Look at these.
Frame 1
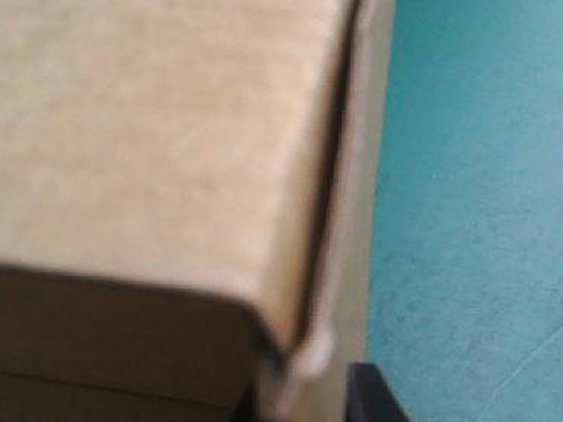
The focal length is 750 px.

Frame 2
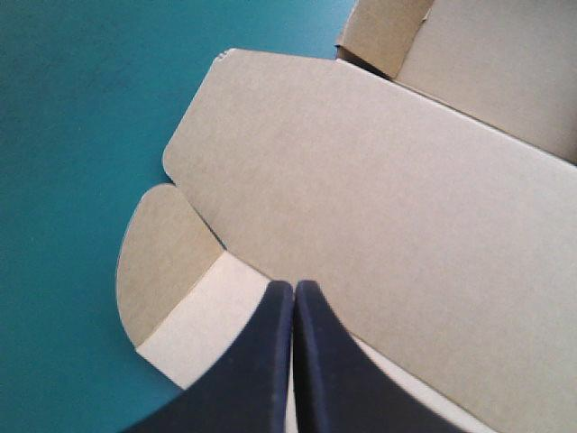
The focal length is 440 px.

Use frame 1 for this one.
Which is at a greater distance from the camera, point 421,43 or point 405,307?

Point 421,43

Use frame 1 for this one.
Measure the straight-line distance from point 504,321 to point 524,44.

~5.0 inches

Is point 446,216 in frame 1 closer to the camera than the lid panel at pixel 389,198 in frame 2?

Yes

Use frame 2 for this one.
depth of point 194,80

~17.7 inches

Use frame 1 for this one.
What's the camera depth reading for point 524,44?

~12.5 inches

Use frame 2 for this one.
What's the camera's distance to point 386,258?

~13.4 inches

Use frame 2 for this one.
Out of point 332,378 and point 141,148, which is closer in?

Point 332,378

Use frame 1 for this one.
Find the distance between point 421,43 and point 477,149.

~2.4 inches

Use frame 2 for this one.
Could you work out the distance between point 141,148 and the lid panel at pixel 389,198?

~9.1 inches

